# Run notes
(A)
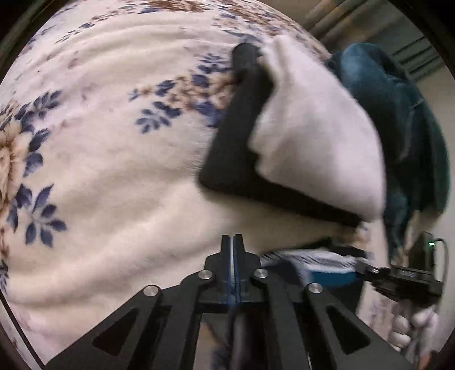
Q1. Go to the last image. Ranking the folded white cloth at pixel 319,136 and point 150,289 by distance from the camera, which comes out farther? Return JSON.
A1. {"result": "folded white cloth at pixel 319,136"}

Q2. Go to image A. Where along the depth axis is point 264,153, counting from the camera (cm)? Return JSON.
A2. {"result_cm": 16.0}

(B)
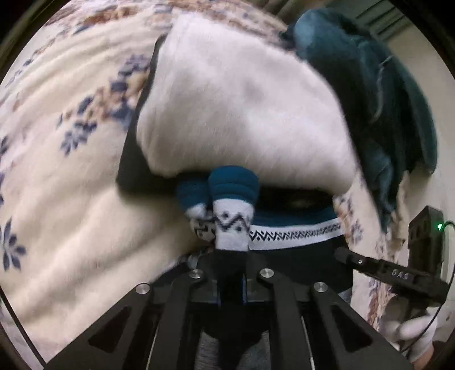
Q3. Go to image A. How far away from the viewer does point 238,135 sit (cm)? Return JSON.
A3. {"result_cm": 17.1}

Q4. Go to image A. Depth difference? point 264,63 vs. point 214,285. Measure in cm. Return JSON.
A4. {"result_cm": 9.0}

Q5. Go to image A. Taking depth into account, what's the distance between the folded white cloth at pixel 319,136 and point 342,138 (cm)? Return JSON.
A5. {"result_cm": 4.7}

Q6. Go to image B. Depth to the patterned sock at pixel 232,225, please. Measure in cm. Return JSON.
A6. {"result_cm": 9.9}

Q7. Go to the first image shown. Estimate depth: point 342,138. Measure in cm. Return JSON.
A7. {"result_cm": 15.9}

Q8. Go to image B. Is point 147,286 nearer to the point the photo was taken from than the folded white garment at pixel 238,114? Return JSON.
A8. {"result": true}

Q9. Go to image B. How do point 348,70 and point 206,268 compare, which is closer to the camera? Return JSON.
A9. {"result": "point 206,268"}

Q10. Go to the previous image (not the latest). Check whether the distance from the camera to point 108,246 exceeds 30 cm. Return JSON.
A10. {"result": false}

